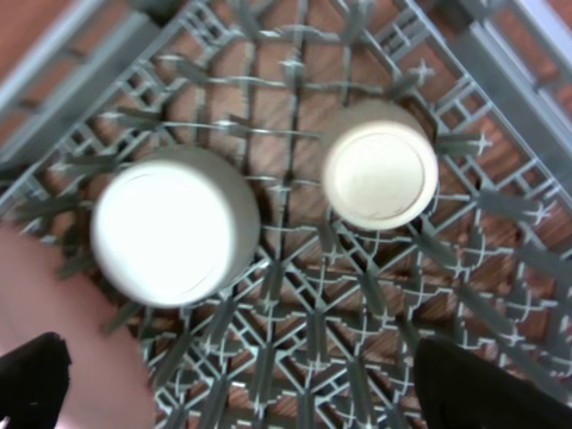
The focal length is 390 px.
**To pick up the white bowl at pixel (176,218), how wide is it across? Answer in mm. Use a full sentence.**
The span of the white bowl at pixel (176,218) from edge to edge is 116 millimetres.

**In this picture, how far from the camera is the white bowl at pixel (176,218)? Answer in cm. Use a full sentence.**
The camera sees the white bowl at pixel (176,218) at a depth of 25.1 centimetres.

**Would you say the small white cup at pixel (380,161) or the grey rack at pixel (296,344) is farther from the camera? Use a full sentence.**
When the small white cup at pixel (380,161) and the grey rack at pixel (296,344) are compared by camera distance, the farther is the grey rack.

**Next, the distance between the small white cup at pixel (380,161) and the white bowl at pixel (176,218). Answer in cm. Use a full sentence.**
Between the small white cup at pixel (380,161) and the white bowl at pixel (176,218), the distance is 12.9 centimetres.

